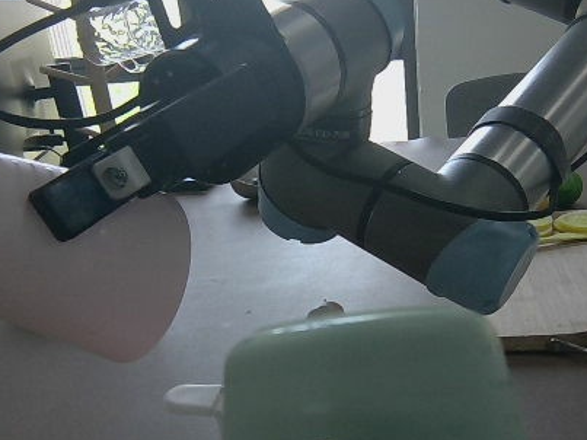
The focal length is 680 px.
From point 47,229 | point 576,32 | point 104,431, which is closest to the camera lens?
point 47,229

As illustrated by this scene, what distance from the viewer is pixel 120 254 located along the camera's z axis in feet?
1.20

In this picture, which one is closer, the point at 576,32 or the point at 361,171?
the point at 361,171

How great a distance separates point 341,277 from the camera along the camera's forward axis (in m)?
0.79

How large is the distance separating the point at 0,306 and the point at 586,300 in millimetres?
519

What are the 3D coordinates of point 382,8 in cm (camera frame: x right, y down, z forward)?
(5.6, -13.2, 43.1)

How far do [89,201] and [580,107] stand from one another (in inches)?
12.11

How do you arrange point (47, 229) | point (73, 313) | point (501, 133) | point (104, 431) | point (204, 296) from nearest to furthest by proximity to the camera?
point (47, 229)
point (73, 313)
point (501, 133)
point (104, 431)
point (204, 296)

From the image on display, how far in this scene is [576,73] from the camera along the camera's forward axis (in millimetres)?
443

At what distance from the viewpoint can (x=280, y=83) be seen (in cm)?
37.8

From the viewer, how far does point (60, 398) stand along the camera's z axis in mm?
618

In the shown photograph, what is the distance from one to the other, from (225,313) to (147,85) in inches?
15.95

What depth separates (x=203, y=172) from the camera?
36.2 cm

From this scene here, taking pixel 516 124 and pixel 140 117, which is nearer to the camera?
pixel 140 117

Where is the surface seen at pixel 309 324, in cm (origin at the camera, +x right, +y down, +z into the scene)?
(0.4, 2.9, 18.7)

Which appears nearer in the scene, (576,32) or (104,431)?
(576,32)

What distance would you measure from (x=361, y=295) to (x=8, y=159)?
0.46m

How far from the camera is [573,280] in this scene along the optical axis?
68.0 centimetres

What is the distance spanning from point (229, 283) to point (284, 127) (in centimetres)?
45.7

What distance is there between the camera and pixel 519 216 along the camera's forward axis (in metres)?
0.40

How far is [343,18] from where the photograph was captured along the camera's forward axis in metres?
0.41

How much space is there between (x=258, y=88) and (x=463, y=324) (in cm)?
22.1

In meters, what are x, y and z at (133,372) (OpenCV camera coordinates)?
(-0.150, 0.144, 0.643)
